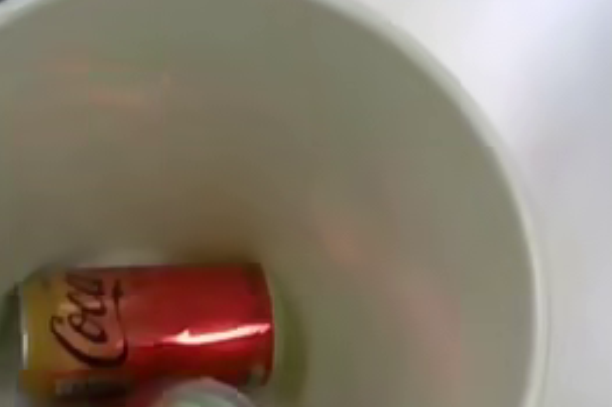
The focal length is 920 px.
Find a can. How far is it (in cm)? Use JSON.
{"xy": [70, 333], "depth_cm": 42.8}
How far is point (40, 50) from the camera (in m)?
0.296
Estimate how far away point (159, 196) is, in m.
0.427
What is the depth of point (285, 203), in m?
0.409
